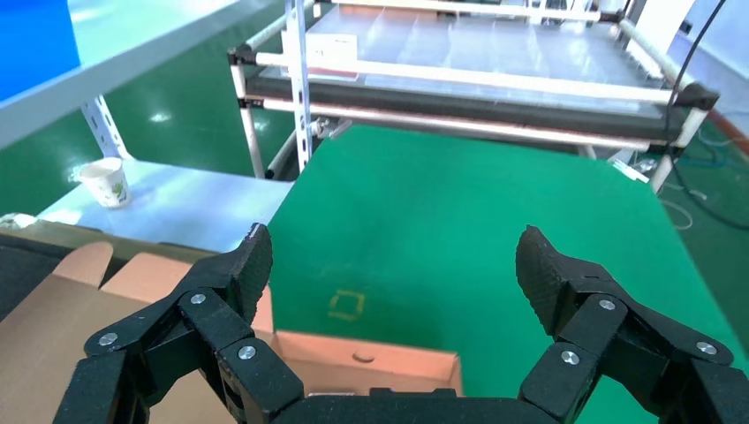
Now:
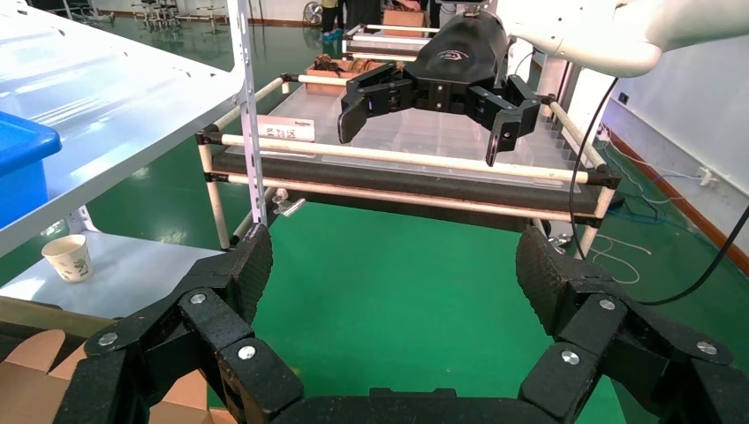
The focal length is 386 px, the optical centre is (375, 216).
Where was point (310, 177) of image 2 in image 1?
[353, 100]
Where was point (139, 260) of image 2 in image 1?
[177, 187]
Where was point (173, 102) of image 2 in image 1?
out of view
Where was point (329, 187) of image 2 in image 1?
[374, 112]
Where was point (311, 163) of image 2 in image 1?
[353, 87]
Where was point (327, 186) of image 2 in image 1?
[371, 111]
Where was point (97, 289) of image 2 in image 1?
[137, 215]
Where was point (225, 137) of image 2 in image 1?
[260, 56]
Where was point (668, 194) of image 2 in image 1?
[729, 135]
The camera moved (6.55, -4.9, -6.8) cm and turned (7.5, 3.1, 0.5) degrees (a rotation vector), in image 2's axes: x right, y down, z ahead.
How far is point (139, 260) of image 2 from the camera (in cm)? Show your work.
In image 1: (177, 187)
Lens distortion: small
Corrected for the turn = (177, 187) rotated by (-7.5, -3.1, -0.5) degrees = (150, 239)
Shift in y = 239 - 260 = -21 px
Pixels from centre = 239 - 216 = 23 px
Depth = (focal length × move down - pixels from centre × move ahead) / shift = (386 × (-4.9) - 23 × (-6.8)) / (-21) = (-1891.4 - (-156.4)) / (-21) = -1735 / (-21) = 82.6 cm
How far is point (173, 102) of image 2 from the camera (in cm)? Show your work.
In image 1: out of view, so can't triangulate
Estimated depth ≈ 53.1 cm
